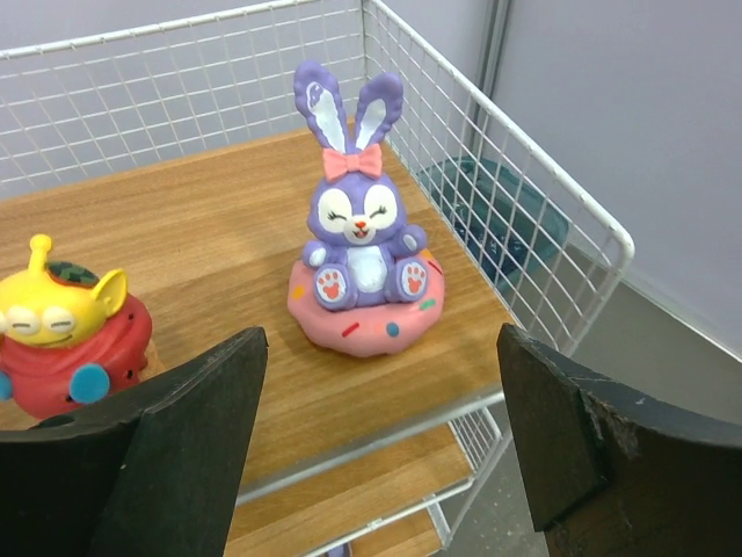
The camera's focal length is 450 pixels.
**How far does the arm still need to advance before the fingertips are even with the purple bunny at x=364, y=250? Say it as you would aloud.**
four centimetres

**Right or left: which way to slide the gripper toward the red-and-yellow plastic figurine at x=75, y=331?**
left

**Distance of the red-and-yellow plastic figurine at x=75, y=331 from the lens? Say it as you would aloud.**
twelve centimetres

